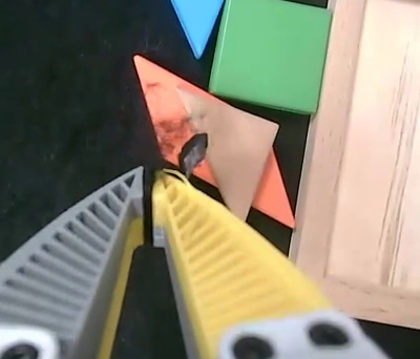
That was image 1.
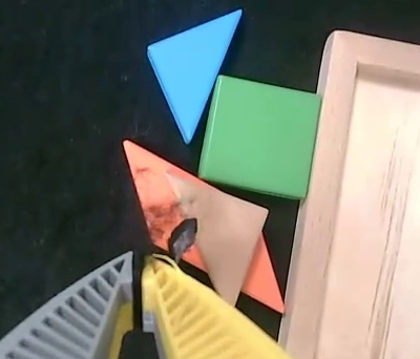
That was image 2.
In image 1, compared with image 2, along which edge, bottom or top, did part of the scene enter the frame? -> Bottom
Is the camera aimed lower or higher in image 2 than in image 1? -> Higher
